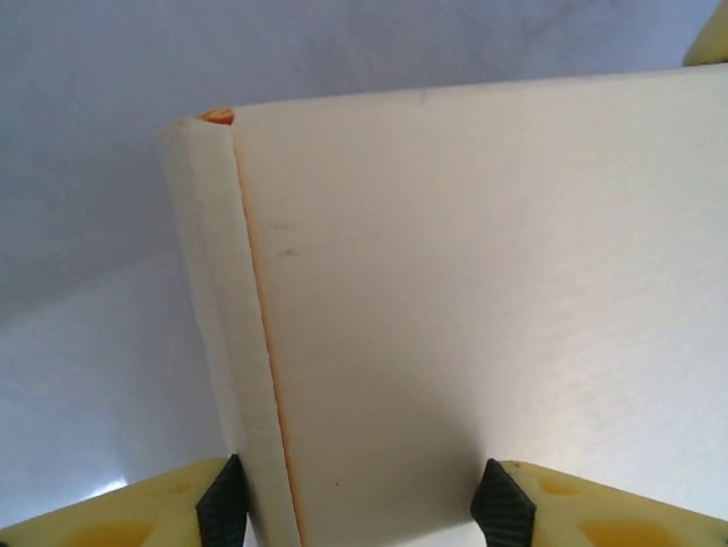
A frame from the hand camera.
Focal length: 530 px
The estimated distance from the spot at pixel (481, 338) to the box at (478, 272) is 1.2cm.
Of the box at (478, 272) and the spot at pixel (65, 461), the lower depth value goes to the box at (478, 272).
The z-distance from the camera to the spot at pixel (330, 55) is 15.3cm.
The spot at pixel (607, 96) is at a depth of 9.5cm.
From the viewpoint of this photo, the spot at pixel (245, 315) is 8.1cm away.
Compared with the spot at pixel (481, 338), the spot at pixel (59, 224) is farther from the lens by 2.3cm.
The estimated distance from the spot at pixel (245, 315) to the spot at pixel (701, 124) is 9.7cm.
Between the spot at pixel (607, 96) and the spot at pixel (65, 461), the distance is 14.3cm.
